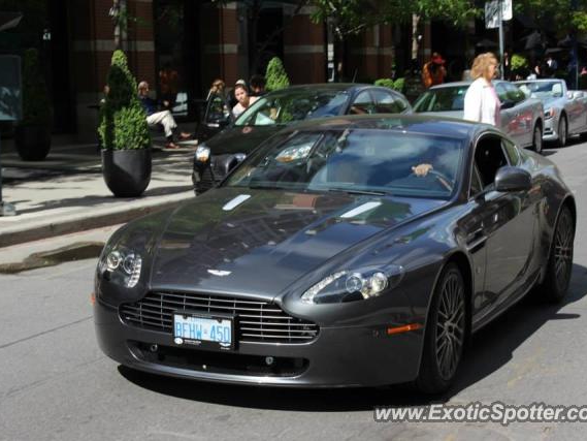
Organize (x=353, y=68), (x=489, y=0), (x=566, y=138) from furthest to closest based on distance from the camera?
(x=353, y=68) → (x=489, y=0) → (x=566, y=138)

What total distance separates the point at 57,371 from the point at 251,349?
167 cm

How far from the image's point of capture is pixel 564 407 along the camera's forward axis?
17.5 ft

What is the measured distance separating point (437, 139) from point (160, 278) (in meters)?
2.34

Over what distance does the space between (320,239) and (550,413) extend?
4.93ft

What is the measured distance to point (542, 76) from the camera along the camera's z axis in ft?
134

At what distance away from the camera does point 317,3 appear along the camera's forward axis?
23469mm

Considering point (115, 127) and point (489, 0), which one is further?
point (489, 0)

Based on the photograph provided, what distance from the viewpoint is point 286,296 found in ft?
16.2

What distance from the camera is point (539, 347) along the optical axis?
6544 mm

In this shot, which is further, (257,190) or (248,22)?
(248,22)

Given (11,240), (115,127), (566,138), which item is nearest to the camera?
(11,240)

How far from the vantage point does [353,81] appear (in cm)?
2961

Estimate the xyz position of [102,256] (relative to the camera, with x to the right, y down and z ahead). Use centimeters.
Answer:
(-108, 20, 573)

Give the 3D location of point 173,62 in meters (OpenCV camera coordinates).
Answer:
(-3.17, -4.19, 26.83)

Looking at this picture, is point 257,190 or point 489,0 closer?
point 257,190

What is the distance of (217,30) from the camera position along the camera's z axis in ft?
88.9

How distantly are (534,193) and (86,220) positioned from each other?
6.45 metres

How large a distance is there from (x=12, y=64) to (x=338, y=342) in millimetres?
8634

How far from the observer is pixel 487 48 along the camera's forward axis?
140 ft

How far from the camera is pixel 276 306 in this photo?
16.2 ft

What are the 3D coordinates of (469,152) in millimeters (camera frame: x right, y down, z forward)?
(1143, -441, 6555)

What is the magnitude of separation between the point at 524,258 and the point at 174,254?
8.79ft
